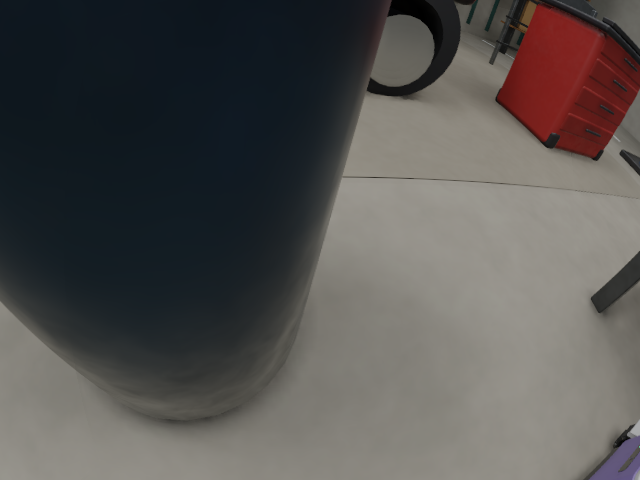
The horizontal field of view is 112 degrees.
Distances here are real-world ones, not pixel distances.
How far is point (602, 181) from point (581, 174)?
0.985ft

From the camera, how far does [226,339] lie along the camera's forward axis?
0.923 feet

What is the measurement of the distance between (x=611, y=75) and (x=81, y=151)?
239.4cm

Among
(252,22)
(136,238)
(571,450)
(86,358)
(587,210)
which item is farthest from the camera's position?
(587,210)

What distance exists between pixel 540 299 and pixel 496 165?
2.321 feet

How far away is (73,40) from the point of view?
0.229 ft

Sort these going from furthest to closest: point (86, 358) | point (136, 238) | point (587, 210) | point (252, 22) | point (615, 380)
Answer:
point (587, 210)
point (615, 380)
point (86, 358)
point (136, 238)
point (252, 22)

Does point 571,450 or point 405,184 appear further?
point 405,184

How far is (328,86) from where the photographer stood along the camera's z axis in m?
0.165

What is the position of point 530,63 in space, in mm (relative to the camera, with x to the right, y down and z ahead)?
(1377, -1155, 1606)

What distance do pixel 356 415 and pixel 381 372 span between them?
0.104 metres

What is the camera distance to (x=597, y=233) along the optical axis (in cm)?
114.6

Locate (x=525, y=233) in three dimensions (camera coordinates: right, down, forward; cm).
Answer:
(72.9, -2.3, 100.1)

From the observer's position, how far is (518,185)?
122.2cm

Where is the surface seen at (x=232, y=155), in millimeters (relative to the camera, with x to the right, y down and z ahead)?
(-41, -40, 146)

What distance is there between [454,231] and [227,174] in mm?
895

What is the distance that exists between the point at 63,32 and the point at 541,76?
2309 millimetres

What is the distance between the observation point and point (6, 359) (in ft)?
1.396

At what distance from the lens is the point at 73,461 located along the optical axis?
36.0 centimetres

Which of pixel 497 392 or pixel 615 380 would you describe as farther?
pixel 615 380

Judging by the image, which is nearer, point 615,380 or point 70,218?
point 70,218

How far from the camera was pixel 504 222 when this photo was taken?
3.329 ft

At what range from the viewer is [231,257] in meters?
0.200
